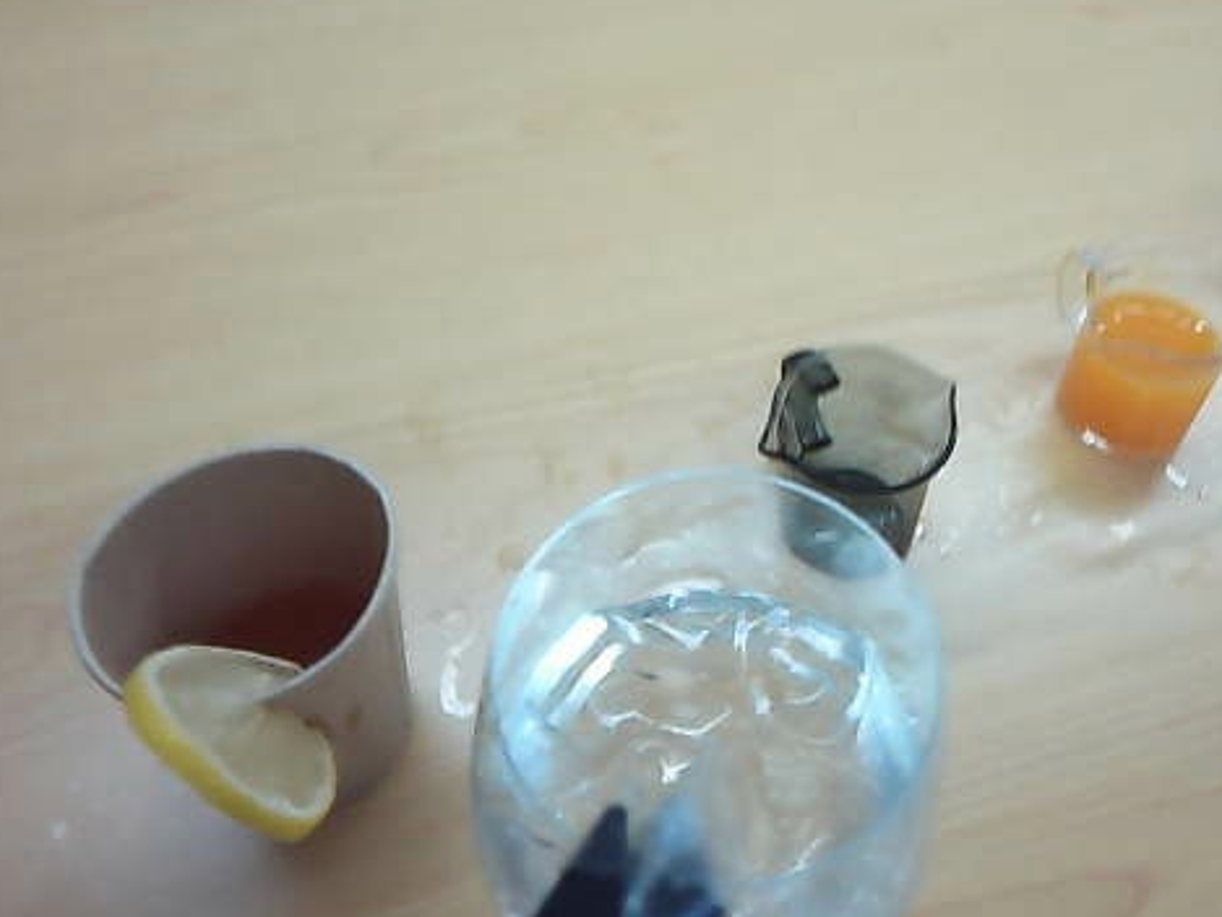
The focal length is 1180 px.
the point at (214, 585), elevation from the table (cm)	5
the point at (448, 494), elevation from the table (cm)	0
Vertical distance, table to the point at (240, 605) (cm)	4
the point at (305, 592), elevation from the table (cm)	3
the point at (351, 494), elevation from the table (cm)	8
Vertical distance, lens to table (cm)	35
